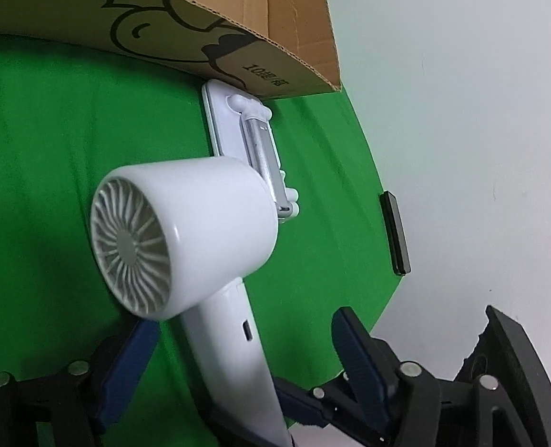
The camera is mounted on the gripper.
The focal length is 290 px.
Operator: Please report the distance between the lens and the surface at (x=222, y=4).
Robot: 19.6 cm
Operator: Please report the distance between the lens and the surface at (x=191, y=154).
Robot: 17.2 cm
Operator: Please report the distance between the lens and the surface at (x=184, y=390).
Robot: 13.3 cm
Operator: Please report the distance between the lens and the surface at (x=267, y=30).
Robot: 24.3 cm
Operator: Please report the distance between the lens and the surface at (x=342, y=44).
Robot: 62.9 cm
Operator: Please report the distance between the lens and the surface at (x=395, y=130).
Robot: 59.1 cm
